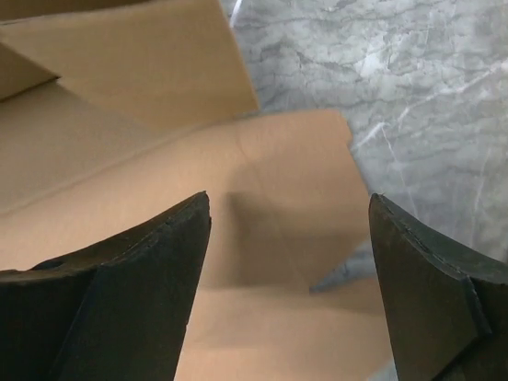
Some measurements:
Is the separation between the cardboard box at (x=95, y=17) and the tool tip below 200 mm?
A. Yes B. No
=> A
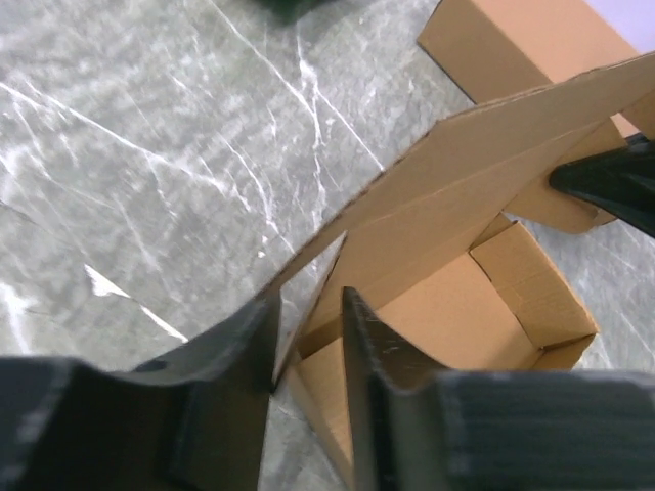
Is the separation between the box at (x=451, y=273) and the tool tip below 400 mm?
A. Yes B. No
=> A
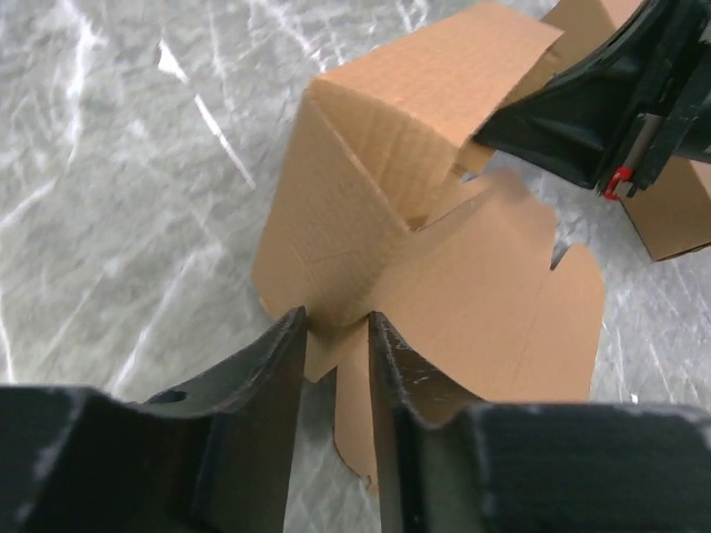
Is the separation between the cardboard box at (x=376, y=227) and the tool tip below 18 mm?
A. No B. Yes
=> A
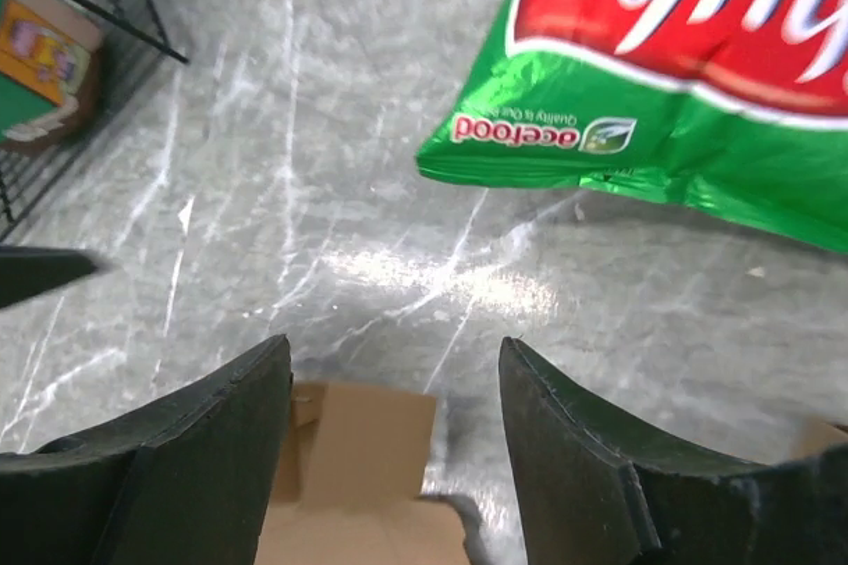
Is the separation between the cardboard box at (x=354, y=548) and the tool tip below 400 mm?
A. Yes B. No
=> A
